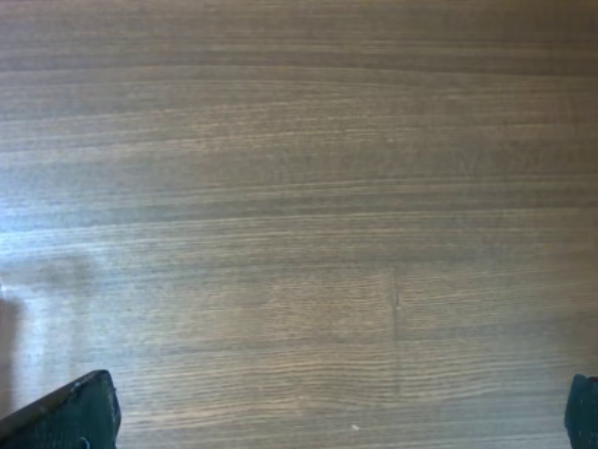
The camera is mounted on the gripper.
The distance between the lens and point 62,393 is 8cm.
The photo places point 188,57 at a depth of 41cm.
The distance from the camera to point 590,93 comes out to 38cm.
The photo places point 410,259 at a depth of 36cm.
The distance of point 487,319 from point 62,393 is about 33cm.
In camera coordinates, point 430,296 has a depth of 36cm.
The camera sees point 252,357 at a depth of 35cm.
